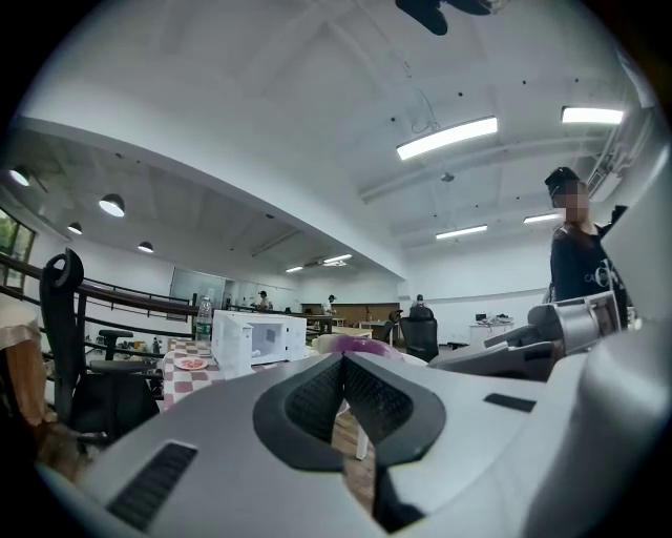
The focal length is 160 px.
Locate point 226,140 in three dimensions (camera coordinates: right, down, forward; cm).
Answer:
(-120.2, -140.7, 119.5)

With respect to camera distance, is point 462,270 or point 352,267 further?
point 352,267

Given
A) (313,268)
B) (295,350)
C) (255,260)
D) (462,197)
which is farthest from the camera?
(313,268)

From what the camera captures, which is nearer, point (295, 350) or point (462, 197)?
point (295, 350)

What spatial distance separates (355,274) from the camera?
235.35 inches

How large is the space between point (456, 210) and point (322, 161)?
3286 millimetres

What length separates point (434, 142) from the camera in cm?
131.1

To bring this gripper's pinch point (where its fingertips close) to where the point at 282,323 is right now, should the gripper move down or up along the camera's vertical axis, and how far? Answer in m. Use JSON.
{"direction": "down", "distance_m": 0.232}

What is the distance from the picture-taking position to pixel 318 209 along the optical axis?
2199 millimetres

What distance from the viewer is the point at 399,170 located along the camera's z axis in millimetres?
2606

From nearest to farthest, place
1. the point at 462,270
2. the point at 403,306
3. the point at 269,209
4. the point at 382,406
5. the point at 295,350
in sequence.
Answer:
the point at 382,406
the point at 295,350
the point at 269,209
the point at 462,270
the point at 403,306

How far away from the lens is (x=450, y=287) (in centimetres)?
402.7

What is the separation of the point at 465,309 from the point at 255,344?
4964 millimetres

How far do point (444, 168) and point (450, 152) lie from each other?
29.6 cm

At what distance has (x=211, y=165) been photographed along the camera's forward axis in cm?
110.9

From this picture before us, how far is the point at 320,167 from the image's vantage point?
232.8 cm

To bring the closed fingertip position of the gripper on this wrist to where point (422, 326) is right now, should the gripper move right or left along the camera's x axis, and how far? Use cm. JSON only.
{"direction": "right", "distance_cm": 97.7}

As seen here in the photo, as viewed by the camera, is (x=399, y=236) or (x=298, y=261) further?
(x=298, y=261)

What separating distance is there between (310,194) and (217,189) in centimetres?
119.7

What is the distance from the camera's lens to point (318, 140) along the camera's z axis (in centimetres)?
213.5

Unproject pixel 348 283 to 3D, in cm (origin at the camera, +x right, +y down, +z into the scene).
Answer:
(37.4, 46.5, 605.9)

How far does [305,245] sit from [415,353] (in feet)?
14.209

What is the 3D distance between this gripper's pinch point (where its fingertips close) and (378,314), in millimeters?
5425

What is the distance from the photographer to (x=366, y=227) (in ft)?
10.660

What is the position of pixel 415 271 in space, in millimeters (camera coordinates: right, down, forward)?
(2445, 15, 4751)

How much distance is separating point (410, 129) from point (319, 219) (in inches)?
79.31

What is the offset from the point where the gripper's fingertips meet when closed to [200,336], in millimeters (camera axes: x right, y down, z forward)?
(-821, 333, 608)
